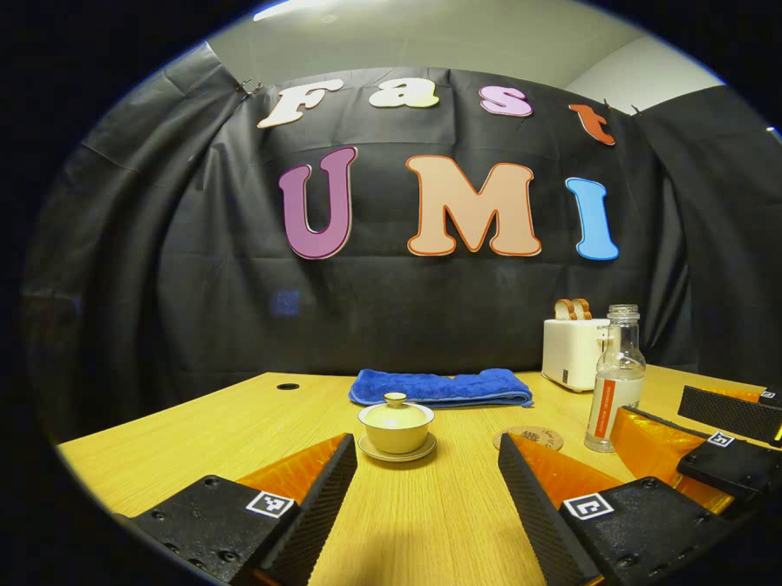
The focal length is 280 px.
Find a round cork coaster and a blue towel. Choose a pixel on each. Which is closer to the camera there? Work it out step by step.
Round cork coaster: pixel (537, 434), depth ≈ 31.9 cm
Blue towel: pixel (486, 388), depth ≈ 46.0 cm
Compare the depths: 31.9 < 46.0
Closer: round cork coaster
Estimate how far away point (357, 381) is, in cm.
53.0
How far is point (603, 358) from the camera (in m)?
0.264
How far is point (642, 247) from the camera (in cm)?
66.3
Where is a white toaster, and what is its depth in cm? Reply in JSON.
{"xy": [572, 336], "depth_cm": 49.4}
